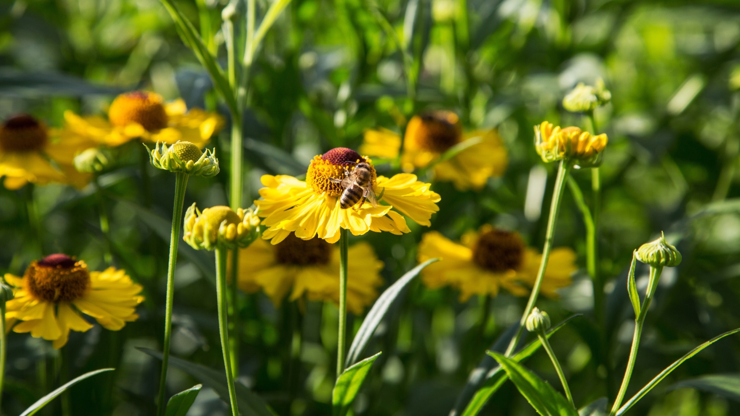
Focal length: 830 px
[request] What's the camera depth reading for the yellow flower @ (325,208)? A rough figure will do. Tell me briefly.
[reply] Close to 224 mm.
[request] Looking at this photo, what's the depth of the flower stem @ (545,249)? A rough figure will do. Tell me briefly.
[reply] Estimated at 213 mm.
[request] How far off is the green leaf @ (380,312) from whoever took this picture? A rough figure will do. Tell me briefly.
[reply] Maybe 215 mm.
